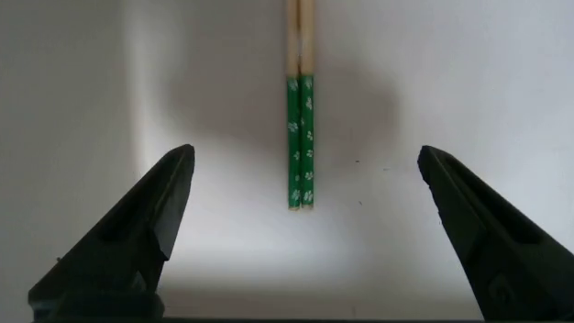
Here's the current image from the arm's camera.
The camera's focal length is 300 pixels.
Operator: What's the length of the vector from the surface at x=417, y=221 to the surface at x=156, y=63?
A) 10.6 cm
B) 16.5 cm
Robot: B
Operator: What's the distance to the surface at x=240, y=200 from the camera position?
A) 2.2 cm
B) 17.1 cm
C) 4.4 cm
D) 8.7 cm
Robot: B
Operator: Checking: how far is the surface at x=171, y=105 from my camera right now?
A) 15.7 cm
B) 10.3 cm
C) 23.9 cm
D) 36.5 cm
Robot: A
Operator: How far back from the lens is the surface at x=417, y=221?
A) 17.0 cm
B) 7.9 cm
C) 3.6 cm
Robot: A
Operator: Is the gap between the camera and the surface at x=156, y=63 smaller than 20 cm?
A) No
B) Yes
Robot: B
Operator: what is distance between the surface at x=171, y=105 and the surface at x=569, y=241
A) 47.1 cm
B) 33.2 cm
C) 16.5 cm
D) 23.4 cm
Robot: D
